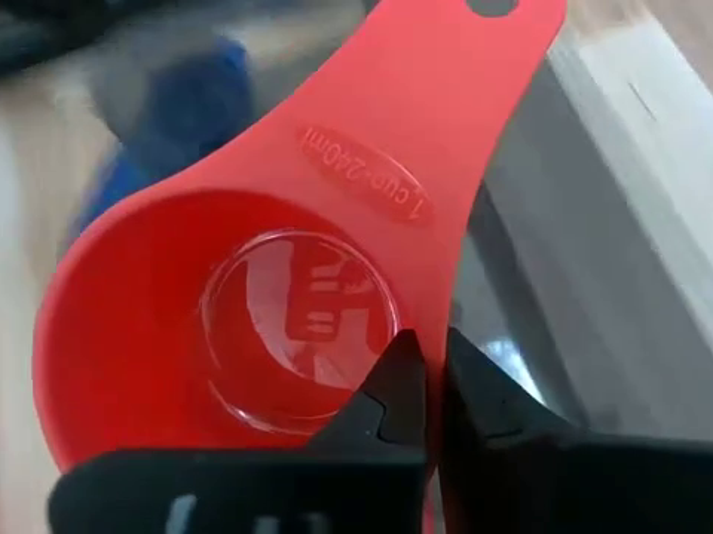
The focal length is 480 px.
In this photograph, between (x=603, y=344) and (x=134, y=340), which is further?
(x=603, y=344)

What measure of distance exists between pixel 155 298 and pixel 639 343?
17.4cm

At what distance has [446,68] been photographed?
0.300 ft

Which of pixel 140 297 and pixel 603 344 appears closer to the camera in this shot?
pixel 140 297

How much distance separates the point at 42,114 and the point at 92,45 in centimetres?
4.9

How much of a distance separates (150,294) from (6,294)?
172mm

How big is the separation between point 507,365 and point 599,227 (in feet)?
0.238

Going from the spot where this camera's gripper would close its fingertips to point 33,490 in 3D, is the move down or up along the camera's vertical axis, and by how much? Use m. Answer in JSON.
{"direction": "down", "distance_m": 0.075}

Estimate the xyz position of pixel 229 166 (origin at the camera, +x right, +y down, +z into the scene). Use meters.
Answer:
(-0.025, -0.020, 0.095)

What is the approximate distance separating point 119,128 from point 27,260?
0.083m

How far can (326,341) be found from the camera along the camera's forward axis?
12.8 cm

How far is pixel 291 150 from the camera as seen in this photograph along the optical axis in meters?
0.093

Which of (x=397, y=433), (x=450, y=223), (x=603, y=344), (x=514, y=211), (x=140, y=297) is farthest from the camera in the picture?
(x=514, y=211)

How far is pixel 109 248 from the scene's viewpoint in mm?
104

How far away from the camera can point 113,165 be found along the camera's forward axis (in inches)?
9.04

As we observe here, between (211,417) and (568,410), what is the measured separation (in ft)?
0.429

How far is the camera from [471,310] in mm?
199

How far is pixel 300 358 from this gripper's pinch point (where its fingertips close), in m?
0.036

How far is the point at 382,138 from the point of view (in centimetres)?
9.2

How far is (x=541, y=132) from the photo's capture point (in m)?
0.222

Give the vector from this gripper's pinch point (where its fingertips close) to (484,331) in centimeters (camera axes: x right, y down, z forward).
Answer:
(3.9, 0.8, 8.7)

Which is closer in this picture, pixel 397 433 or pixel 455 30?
pixel 397 433

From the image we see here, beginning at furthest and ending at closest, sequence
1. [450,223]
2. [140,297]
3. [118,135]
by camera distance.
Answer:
[118,135]
[140,297]
[450,223]

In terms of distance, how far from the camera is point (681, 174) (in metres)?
0.204

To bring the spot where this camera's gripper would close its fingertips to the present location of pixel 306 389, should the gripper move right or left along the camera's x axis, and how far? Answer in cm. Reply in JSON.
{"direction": "left", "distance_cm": 2.7}

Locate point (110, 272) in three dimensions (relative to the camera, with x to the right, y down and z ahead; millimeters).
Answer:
(-54, 1, 108)

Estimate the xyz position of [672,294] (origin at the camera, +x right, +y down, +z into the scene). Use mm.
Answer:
(127, 11, 188)
